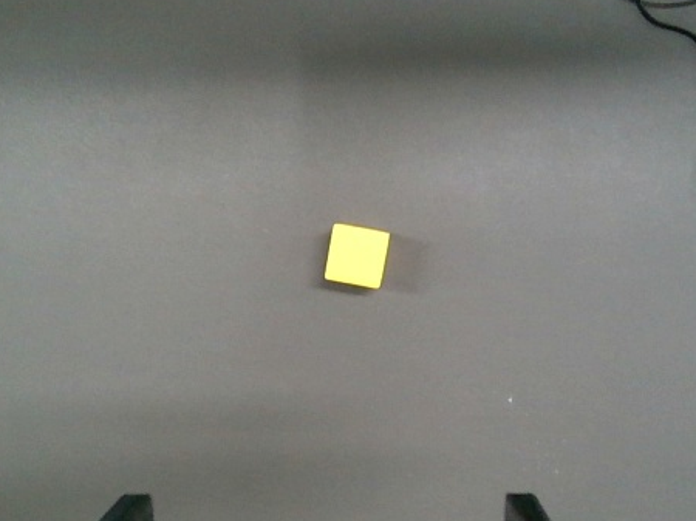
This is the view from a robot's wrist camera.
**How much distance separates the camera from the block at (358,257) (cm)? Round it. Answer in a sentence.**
The estimated depth of the block at (358,257) from the camera is 53 centimeters.

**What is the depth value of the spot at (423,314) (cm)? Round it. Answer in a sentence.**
The z-distance from the camera to the spot at (423,314) is 57 centimeters.

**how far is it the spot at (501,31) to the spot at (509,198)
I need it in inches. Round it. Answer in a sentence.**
From the spot at (501,31) to the spot at (509,198) it is 6 inches.

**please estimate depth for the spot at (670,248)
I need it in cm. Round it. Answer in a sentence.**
The spot at (670,248) appears at a camera distance of 55 centimeters.

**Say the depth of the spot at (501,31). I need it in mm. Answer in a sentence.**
The distance between the lens and the spot at (501,31) is 561 millimeters.

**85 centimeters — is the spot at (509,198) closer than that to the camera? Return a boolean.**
true

